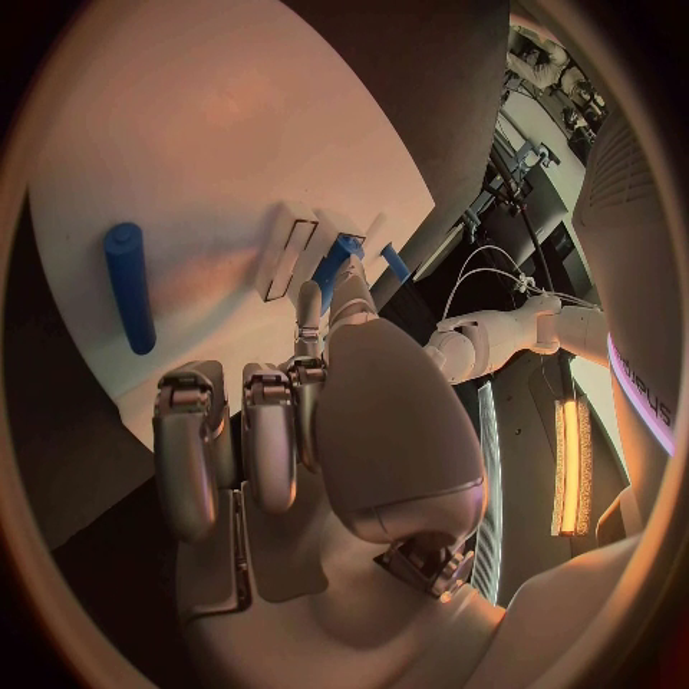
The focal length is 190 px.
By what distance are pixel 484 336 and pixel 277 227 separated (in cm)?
39.1

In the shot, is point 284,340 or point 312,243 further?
point 284,340

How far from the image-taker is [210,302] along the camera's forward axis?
101 mm

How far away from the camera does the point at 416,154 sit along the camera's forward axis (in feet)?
0.435

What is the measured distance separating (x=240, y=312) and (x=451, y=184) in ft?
1.132

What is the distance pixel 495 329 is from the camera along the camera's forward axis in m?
0.320

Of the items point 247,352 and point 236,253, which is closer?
point 236,253

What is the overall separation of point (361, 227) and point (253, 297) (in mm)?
107

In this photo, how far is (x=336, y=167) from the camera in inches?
3.75

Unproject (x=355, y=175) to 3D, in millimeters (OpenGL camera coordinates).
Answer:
(11, 90, -110)

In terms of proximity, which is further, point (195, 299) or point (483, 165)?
point (483, 165)

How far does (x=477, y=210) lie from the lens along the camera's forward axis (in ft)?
3.117

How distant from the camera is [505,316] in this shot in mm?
331

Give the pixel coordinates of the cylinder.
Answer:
(129, 287)

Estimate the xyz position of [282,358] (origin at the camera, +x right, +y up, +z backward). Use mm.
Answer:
(-86, -17, -283)

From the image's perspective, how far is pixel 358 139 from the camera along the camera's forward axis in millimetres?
88

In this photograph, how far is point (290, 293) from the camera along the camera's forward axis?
5.50 inches
